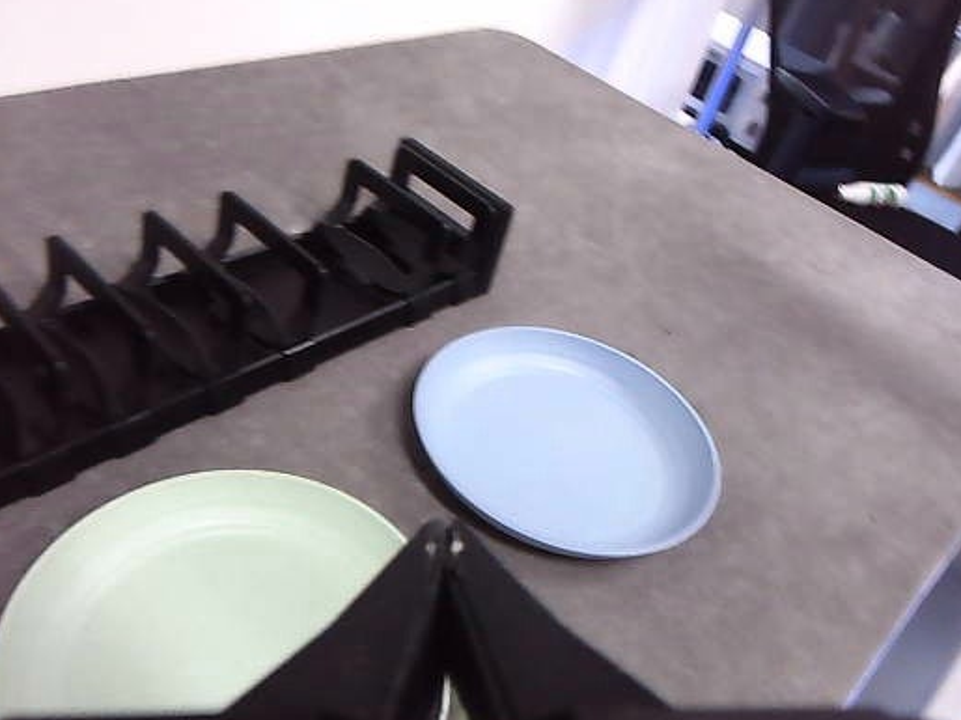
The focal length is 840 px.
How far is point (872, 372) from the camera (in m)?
0.71
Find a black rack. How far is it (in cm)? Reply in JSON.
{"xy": [15, 405], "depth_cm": 45.5}
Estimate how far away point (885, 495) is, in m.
0.59
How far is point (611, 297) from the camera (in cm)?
71.1
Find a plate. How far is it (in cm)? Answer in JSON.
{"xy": [551, 431], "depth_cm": 56.6}
